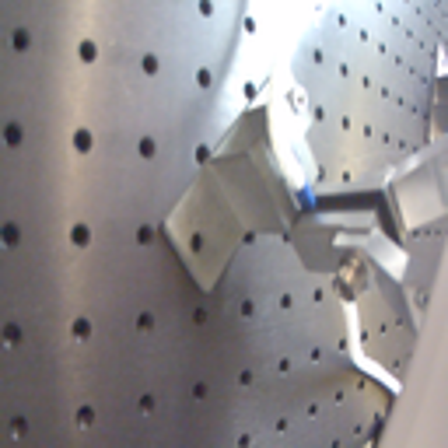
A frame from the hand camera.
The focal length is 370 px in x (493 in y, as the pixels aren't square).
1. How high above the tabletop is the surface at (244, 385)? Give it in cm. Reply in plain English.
It's 0.0 centimeters up.
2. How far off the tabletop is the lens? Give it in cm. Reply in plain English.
It's 12.3 centimeters up.
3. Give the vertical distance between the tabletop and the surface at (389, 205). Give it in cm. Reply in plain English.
Its height is 6.6 centimeters.
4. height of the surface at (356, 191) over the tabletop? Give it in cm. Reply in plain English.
It's 5.4 centimeters up.
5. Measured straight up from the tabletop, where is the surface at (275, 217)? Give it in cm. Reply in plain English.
Its height is 2.5 centimeters.
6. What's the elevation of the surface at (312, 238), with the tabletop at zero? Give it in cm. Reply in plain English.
Its height is 3.9 centimeters.
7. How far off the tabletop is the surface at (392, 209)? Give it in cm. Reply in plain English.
Its height is 6.6 centimeters.
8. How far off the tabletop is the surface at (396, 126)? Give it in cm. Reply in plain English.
Its height is 0.0 centimeters.
